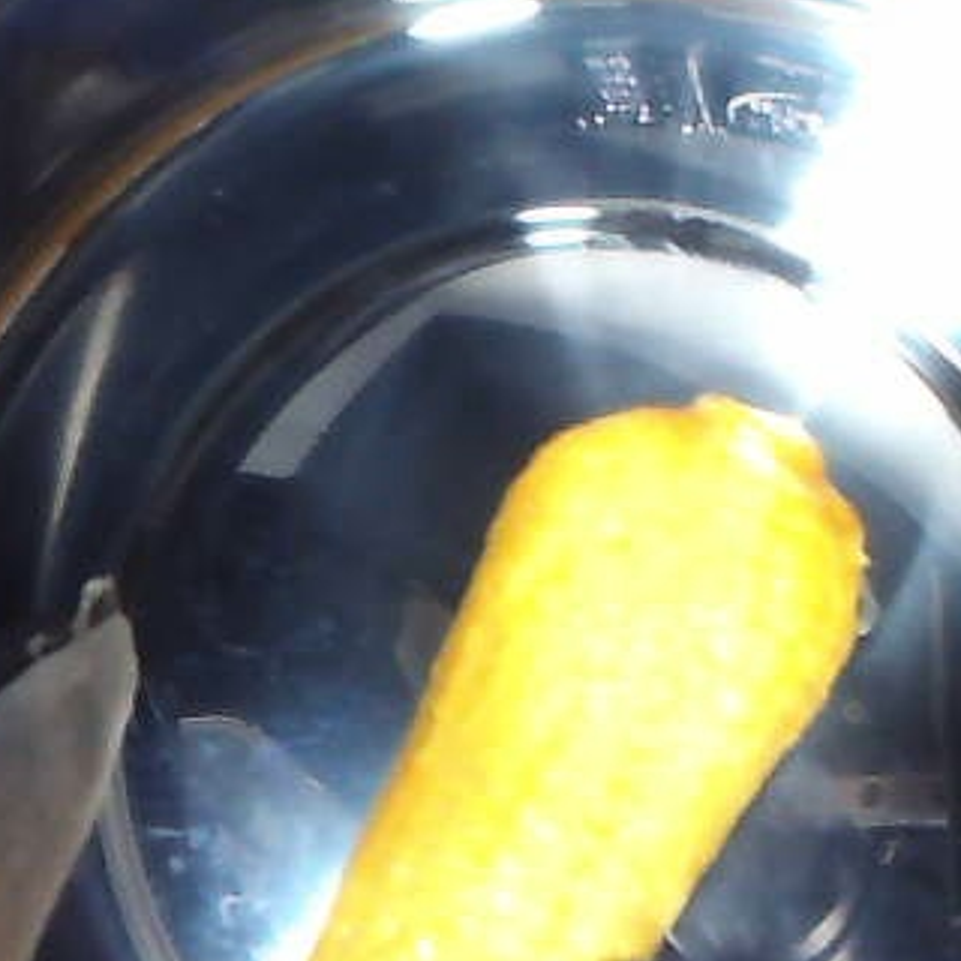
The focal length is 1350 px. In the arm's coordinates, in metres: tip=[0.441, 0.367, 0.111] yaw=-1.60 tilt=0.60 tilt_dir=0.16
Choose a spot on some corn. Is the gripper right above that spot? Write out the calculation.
Corn: pixel (602, 752)
Going straight down, the gripper lands at: (605, 619)
Gap right in the picture ≈ 0.000 m
Gap up in the picture ≈ -0.012 m
Picture right, in the arm's axes = (cos(yaw), sin(yaw)) = (cos(-1.60), sin(-1.60)) = (-0.029, -1.000)
Picture up, in the arm's axes = (-sin(yaw), cos(yaw)) = (1.000, -0.029)
Move = gap right × picture right + gap up × picture up = 0.000 × (-0.029, -1.000) + (-0.012) × (1.000, -0.029) = (-0.012, 0.000) m
Target = tip + move = (0.441, 0.367) + (-0.012, 0.000) = (0.429, 0.367) m
Distance to move = √((-0.012)² + 0.000²) = 0.012 m
Lined up (within 0.02 m)? 0.012 < 0.02, so yes
